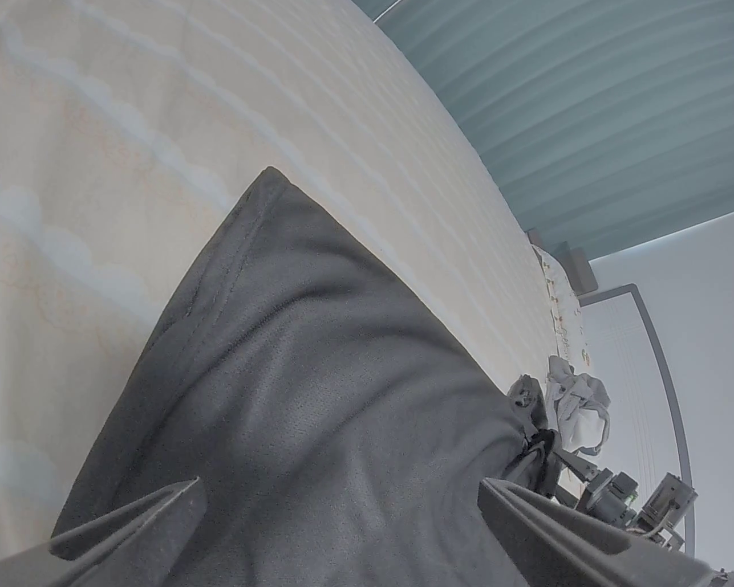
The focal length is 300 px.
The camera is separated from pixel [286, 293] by 15.6 centimetres.
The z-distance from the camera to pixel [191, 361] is 10.6 centimetres.
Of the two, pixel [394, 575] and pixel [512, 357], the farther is pixel [512, 357].
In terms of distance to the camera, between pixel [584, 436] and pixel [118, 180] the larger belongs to pixel [584, 436].
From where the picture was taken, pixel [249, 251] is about 14.7 centimetres away.
